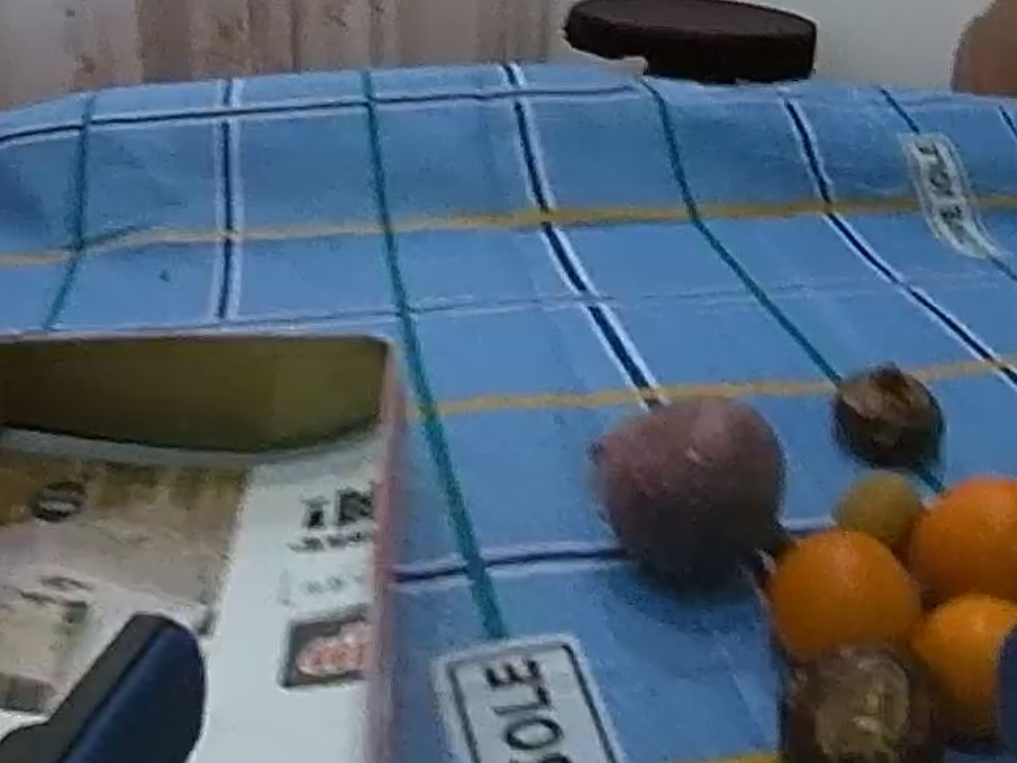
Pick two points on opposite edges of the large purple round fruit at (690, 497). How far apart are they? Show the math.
Actual size ≈ 4.9 cm
Edge pixels: (601, 513), (785, 481)
Size in pixels = √((785 − 601)² + (513 − 481)²) = 187 px
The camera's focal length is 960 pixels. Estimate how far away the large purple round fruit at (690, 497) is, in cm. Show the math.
Distance = focal length × actual size ÷ size in pixels = 960 × 4.9 ÷ 187 = 25.2 cm
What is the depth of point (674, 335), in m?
0.383
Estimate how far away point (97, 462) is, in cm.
27.9
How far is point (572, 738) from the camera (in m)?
0.208
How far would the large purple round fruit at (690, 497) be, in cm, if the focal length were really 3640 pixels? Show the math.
Distance = focal length × actual size ÷ size in pixels = 3640 × 4.9 ÷ 187 = 95.4 cm
